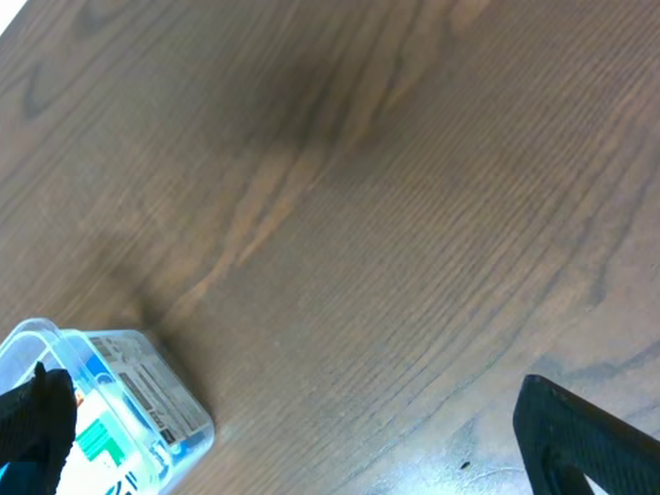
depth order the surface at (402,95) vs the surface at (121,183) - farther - The surface at (121,183).
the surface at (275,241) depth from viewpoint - 323mm.
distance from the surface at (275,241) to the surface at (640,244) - 224mm.
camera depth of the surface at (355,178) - 314mm.
